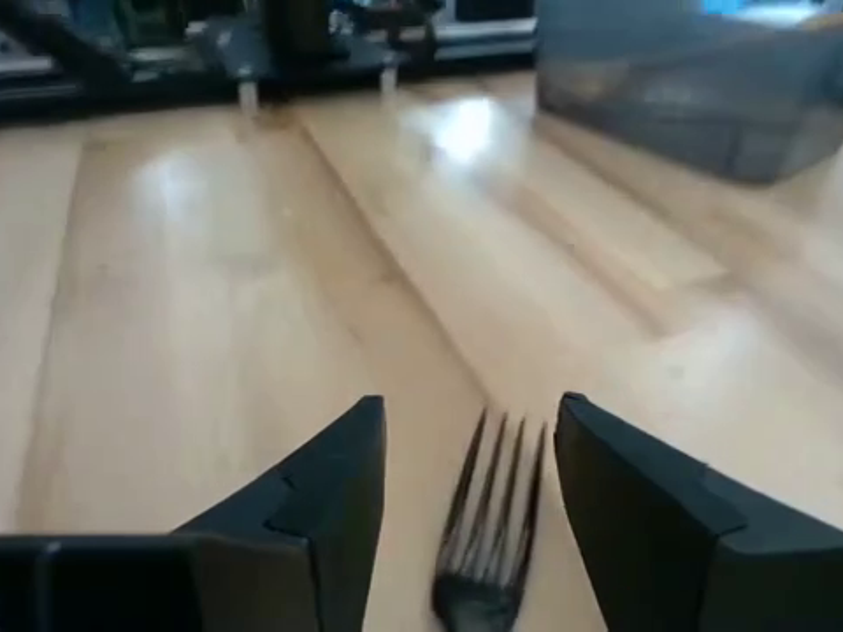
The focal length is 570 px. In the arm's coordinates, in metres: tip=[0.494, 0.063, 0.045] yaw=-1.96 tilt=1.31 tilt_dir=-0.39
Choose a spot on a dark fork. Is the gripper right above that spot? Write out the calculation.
Dark fork: pixel (483, 560)
Spot straight below the gripper: (467, 565)
Offset right in the picture ≈ 0.004 m
Offset up in the picture ≈ 0.001 m
Picture right, in the arm's axes = (cos(yaw), sin(yaw)) = (cos(-1.96), sin(-1.96)) = (-0.379, -0.925)
Picture up, in the arm's axes = (-sin(yaw), cos(yaw)) = (0.925, -0.379)
Move = offset right × picture right + offset up × picture up = 0.004 × (-0.379, -0.925) + 0.001 × (0.925, -0.379) = (-0.001, -0.004) m
Target = tip + move = (0.494, 0.063) + (-0.001, -0.004) = (0.493, 0.059) m
Length of the move = √((-0.001)² + (-0.004)²) = 0.004 m
Lined up (within 0.02 m)? 0.004 < 0.02, so yes
